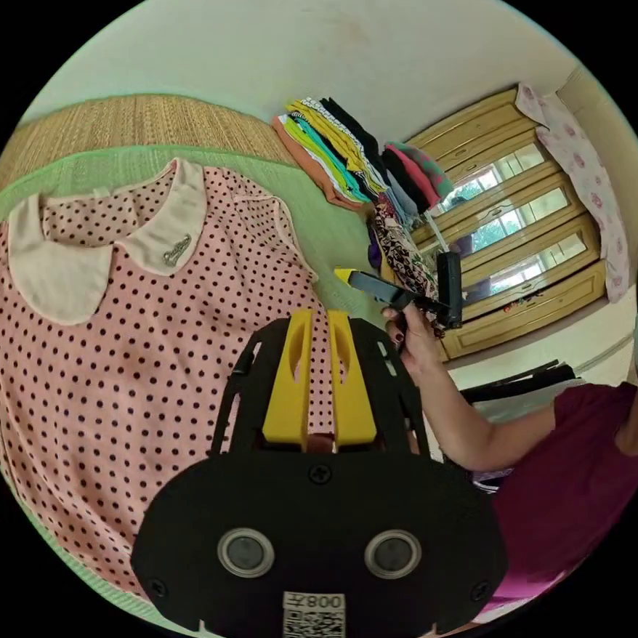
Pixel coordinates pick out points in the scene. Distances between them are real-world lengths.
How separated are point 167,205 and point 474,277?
289.0 centimetres

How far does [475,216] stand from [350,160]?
2.019 m

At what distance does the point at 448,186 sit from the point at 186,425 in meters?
2.062

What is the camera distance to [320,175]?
802 millimetres

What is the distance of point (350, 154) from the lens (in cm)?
68.2

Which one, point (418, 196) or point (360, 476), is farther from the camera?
point (418, 196)

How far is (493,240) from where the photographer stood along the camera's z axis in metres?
1.750

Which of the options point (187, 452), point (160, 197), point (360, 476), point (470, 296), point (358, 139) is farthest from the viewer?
point (470, 296)

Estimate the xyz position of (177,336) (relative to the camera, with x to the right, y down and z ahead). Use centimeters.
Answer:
(-22.2, 2.6, 27.5)

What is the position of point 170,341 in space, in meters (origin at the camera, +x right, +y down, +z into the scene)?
(-0.227, 0.034, 0.262)

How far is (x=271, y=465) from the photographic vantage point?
4.9 cm

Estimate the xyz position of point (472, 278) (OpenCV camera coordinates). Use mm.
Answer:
(1934, -512, 2108)

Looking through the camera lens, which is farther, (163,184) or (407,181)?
(407,181)

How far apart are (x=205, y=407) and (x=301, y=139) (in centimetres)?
109.9

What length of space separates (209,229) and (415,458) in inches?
18.65

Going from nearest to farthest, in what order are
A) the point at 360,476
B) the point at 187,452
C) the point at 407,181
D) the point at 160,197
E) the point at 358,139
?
the point at 360,476 < the point at 187,452 < the point at 160,197 < the point at 358,139 < the point at 407,181

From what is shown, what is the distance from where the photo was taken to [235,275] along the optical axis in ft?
1.270

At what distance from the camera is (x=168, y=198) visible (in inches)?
12.37

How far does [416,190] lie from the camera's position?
137.6 cm

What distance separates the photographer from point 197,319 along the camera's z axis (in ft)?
1.004

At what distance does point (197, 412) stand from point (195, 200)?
423 millimetres

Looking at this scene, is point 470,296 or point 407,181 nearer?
point 407,181

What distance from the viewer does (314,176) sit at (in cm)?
81.5
